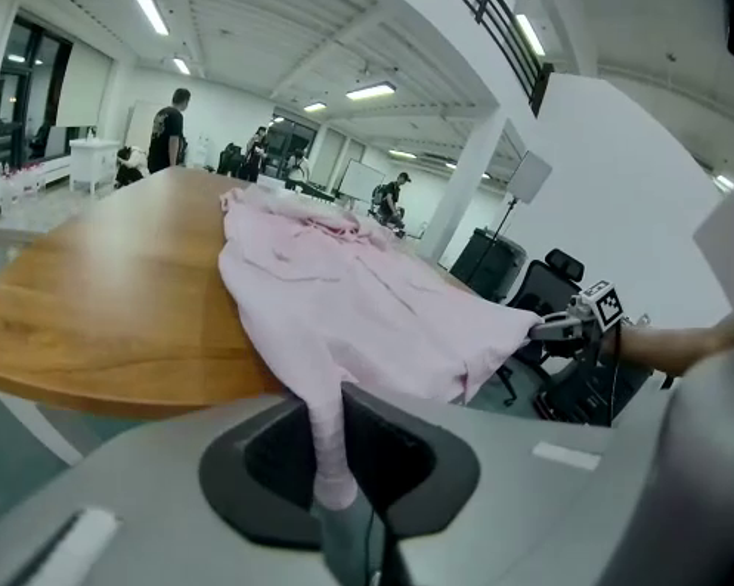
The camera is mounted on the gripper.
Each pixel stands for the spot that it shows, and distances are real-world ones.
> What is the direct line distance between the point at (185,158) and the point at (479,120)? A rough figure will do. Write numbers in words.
Six hundred sixty-four centimetres.
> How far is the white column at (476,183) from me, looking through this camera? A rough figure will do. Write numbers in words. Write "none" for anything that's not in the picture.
Two hundred twenty-eight centimetres.
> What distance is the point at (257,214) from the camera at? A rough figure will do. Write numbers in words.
Forty-one centimetres.
